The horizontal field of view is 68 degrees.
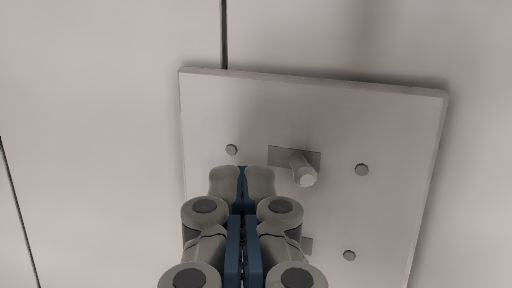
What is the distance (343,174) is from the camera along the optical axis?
0.17 meters

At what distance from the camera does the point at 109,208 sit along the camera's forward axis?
0.23m

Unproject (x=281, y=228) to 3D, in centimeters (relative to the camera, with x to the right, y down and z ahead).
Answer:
(0.8, 2.5, 11.3)

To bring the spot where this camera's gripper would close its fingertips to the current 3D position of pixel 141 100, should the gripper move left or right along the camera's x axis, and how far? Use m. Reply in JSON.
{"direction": "left", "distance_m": 0.053}

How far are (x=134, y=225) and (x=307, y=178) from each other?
12.6 cm

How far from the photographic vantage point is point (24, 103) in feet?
0.72

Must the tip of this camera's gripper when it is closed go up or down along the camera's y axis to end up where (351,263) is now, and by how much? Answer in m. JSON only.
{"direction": "down", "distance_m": 0.033}

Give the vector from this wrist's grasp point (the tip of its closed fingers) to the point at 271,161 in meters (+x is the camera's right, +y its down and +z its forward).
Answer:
(0.012, -0.017, 0.038)

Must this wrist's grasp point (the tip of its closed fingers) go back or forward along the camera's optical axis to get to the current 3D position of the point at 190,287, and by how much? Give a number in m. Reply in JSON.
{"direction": "back", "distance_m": 0.051}

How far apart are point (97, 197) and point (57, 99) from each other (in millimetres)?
62

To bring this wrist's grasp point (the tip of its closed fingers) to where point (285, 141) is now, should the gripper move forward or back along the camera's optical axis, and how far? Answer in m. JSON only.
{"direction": "forward", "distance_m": 0.033}

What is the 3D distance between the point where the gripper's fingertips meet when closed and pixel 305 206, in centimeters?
5.1

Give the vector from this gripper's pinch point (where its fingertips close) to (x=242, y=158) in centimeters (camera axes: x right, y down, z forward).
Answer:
(-0.1, -1.8, 4.3)

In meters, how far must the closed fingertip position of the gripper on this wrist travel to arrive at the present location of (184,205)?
0.03

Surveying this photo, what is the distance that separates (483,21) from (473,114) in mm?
35

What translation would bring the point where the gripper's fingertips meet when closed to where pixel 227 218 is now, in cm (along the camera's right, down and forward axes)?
(-0.4, -0.2, -1.9)

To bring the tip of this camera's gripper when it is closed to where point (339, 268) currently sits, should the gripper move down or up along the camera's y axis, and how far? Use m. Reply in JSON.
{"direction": "down", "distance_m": 0.036}

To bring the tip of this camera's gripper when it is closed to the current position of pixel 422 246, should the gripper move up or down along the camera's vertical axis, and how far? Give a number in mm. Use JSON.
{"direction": "down", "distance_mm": 23}

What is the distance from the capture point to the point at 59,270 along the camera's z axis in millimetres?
271

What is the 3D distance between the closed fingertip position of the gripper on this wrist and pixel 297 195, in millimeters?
48
